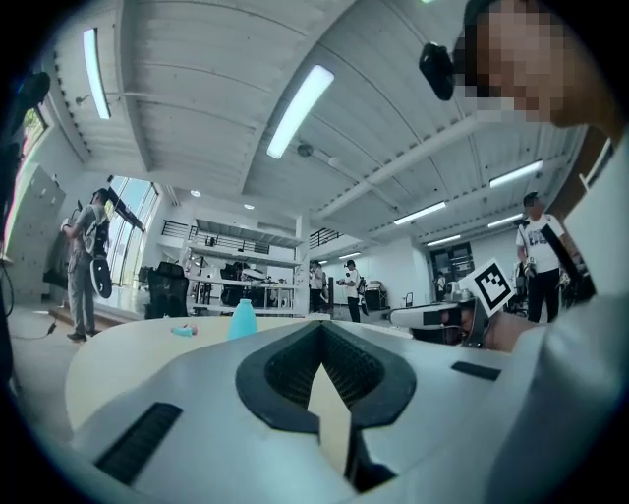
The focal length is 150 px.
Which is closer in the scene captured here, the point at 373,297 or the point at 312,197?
the point at 312,197

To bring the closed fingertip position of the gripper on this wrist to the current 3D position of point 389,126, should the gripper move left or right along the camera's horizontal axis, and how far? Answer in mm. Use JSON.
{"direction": "right", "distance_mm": 938}

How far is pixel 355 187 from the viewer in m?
2.704

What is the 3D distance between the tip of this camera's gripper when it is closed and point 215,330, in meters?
0.582

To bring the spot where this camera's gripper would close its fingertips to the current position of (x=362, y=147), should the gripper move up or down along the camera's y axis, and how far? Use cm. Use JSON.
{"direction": "up", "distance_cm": 154.8}

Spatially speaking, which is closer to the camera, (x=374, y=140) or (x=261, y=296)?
(x=374, y=140)

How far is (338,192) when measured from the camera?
2.915 metres

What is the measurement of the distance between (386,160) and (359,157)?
0.460 m

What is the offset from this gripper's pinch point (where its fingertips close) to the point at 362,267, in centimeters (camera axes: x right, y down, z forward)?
(176.0, 63.0, 553.4)

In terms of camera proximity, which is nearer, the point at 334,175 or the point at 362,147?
the point at 362,147

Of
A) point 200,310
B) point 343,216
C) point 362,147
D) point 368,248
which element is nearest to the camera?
point 200,310

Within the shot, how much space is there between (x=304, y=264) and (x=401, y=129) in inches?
104.10

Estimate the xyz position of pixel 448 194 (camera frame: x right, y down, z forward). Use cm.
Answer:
(290.3, -122.4, 252.1)

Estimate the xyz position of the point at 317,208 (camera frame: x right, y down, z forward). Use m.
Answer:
(0.022, -1.012, 3.520)

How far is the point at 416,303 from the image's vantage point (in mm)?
3997

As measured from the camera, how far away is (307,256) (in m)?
2.844

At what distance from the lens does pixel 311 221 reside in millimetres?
3784

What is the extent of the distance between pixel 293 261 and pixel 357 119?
2.338 m

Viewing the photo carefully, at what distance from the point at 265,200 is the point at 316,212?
1.272 metres

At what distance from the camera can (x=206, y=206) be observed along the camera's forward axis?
6.118 m

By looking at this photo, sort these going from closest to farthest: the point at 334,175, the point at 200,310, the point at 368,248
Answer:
1. the point at 200,310
2. the point at 334,175
3. the point at 368,248

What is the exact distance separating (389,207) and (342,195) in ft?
4.095

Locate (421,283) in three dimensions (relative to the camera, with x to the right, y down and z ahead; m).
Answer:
(3.442, 1.099, 4.262)

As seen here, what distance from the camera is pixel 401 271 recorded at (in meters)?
4.515

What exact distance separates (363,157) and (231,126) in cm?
195.5

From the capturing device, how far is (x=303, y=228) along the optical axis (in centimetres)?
326.0

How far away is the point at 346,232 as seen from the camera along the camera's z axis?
414.6 centimetres
